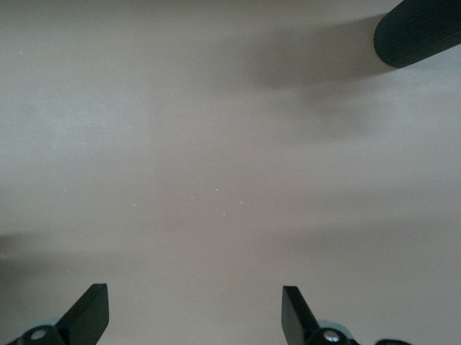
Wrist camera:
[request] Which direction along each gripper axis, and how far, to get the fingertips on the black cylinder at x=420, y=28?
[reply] right 26.6 cm, up 23.0 cm, forward 22.9 cm
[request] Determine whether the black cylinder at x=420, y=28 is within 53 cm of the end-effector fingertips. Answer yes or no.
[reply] yes
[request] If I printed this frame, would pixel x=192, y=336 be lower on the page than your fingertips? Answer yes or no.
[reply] yes
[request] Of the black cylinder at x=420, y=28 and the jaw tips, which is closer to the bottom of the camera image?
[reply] the jaw tips
